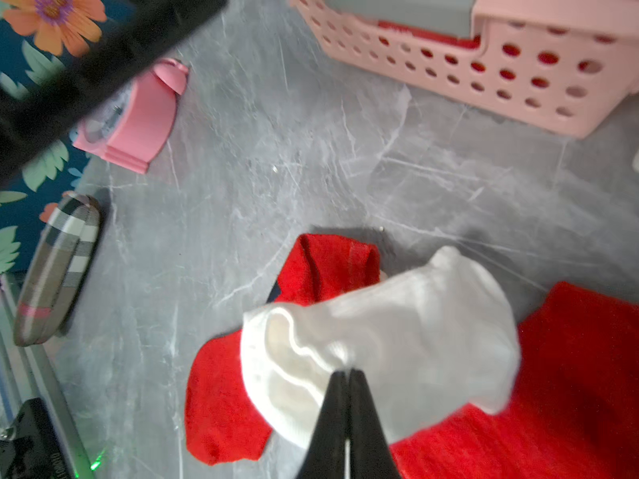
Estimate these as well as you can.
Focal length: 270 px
* **farther object (point (x=522, y=104) | the plaid oblong case at (x=57, y=270)):** plaid oblong case at (x=57, y=270)
* **lens-to-point (x=118, y=375) distance (inches):** 10.9
* **nearer of point (x=552, y=164) and point (x=249, y=418):** point (x=552, y=164)
* **point (x=477, y=137) distance from lens (inches):** 6.2
* **more distant: point (x=591, y=42) or point (x=584, y=107):** point (x=584, y=107)
* **line length point (x=477, y=137) to point (x=522, y=104) (inches):** 1.2
* **range the plaid oblong case at (x=57, y=270) to point (x=552, y=164) (inches):** 17.4
